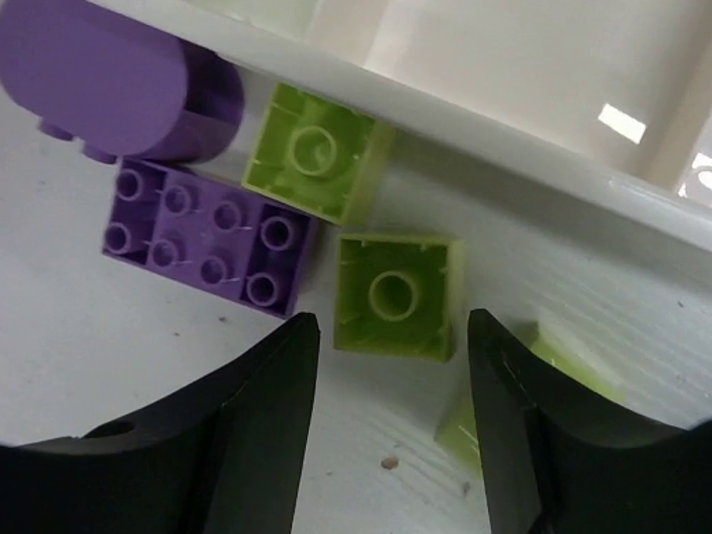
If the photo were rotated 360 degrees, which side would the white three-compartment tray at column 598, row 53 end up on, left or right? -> right
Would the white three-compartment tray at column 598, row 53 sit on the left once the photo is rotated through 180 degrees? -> yes
